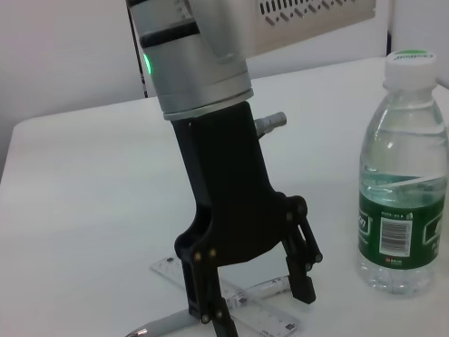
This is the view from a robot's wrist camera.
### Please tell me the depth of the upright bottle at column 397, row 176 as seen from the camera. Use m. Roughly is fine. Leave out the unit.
0.37

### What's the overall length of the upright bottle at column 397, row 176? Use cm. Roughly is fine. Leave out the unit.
18

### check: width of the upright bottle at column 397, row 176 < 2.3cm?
No.

